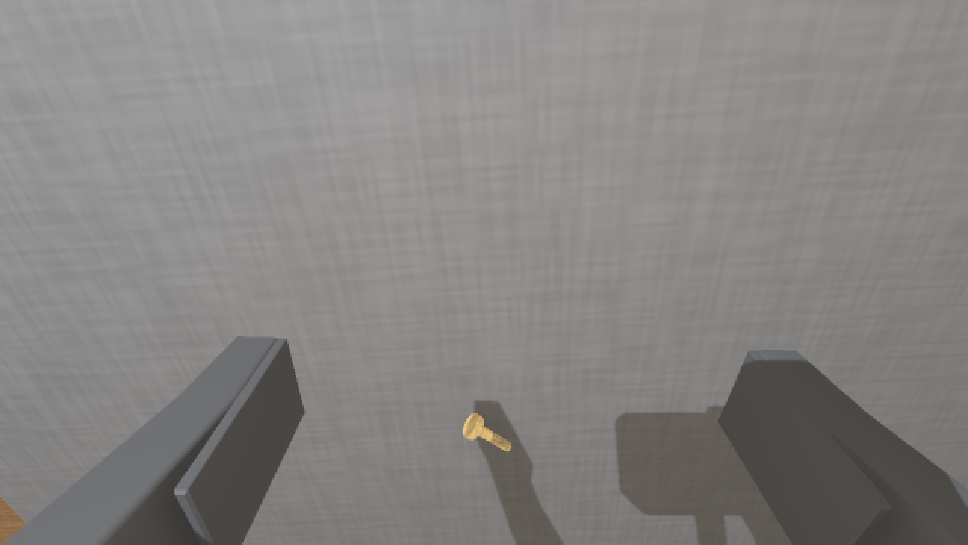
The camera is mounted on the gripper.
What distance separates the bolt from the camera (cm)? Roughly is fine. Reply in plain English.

About 24 cm.

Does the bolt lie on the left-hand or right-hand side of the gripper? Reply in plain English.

The bolt? left.

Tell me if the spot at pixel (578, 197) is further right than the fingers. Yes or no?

Yes.

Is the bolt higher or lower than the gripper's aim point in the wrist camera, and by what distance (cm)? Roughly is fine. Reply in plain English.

12 cm down in the tool frame.

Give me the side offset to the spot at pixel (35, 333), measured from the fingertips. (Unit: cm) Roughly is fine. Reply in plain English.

Estimate: 25 cm left.

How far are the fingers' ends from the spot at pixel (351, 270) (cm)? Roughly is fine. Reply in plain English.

Close to 13 cm.

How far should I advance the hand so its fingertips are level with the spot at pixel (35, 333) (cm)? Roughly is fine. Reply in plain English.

Around 10 cm to go.

